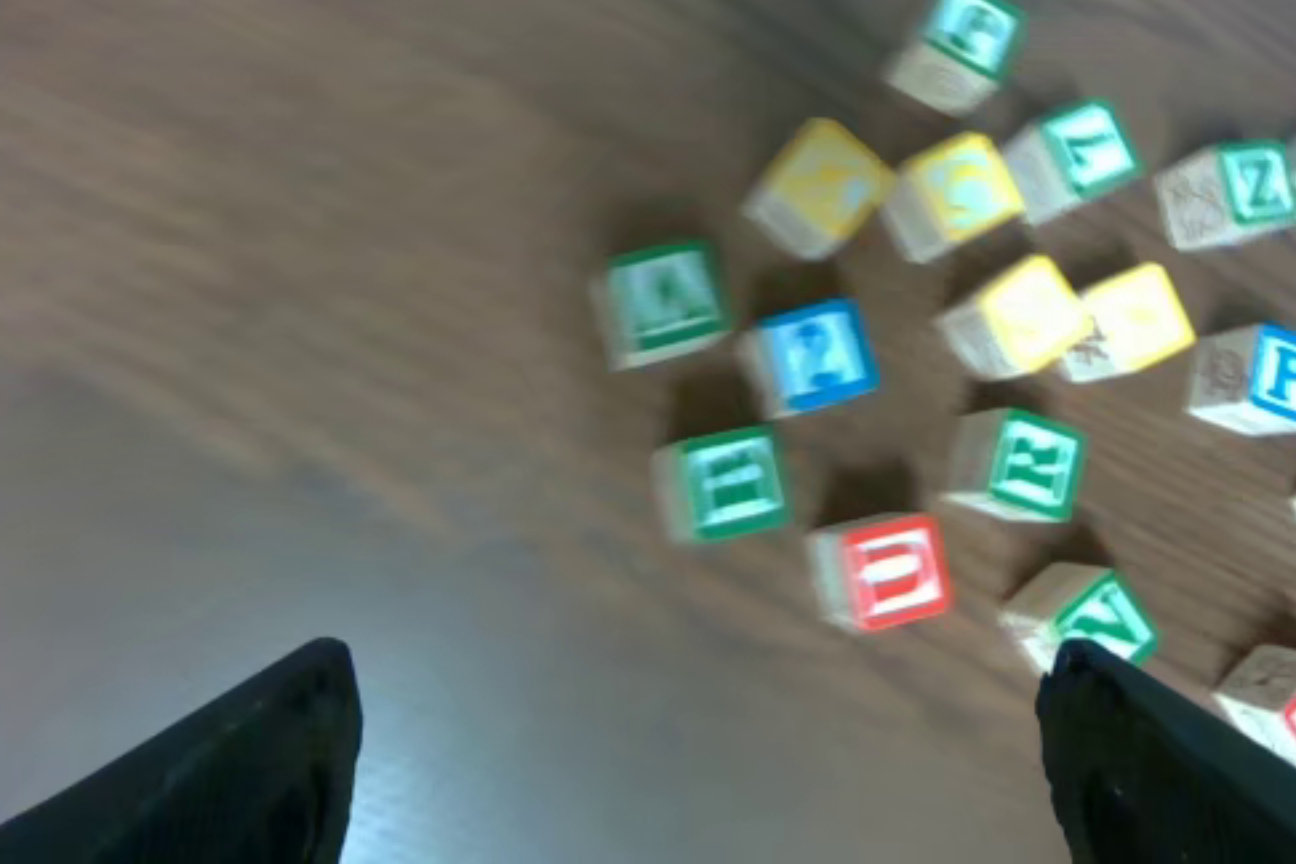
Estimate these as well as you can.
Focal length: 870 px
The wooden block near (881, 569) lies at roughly 26.0 centimetres from the camera.
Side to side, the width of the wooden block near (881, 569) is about 4.2 centimetres.
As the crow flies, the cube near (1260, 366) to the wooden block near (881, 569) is 15.4 centimetres.
